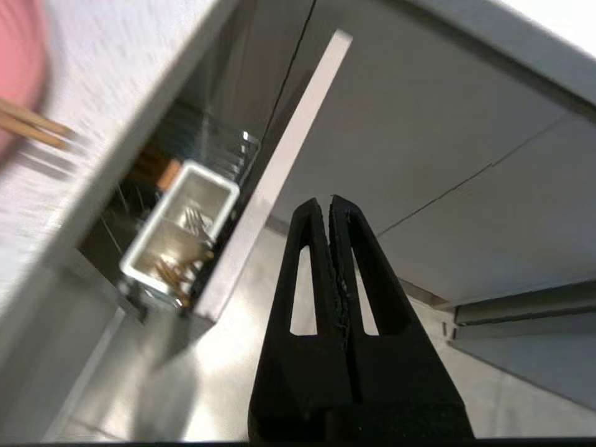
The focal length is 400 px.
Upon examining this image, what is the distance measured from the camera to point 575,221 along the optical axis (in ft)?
2.146

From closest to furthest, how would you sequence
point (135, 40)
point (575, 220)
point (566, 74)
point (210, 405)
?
point (135, 40) < point (566, 74) < point (575, 220) < point (210, 405)

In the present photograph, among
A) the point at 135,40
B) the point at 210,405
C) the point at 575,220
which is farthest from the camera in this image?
the point at 210,405

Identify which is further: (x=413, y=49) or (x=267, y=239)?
(x=267, y=239)

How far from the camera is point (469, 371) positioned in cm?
116.3

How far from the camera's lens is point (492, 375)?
3.903 ft

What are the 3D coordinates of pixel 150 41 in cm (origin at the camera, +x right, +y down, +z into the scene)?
(-10.4, -12.7, 28.2)

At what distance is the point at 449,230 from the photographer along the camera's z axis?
797 mm

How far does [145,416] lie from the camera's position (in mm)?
920

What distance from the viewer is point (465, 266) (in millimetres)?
908

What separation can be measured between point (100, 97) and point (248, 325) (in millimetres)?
862

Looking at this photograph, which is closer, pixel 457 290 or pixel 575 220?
pixel 575 220

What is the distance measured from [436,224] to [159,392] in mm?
733

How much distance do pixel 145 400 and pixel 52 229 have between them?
846 millimetres

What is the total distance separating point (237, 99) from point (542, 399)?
1.247 meters

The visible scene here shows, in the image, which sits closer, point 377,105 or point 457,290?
point 377,105

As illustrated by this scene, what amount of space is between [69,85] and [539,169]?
584 mm

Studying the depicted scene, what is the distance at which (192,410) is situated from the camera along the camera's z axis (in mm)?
946

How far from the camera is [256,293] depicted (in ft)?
3.549

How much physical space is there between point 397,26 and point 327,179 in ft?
1.166

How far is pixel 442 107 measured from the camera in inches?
20.96

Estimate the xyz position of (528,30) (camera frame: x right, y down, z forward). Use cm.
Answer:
(22.5, -18.9, 40.0)

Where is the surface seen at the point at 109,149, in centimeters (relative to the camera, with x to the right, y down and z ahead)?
(-11.6, -4.5, 24.7)
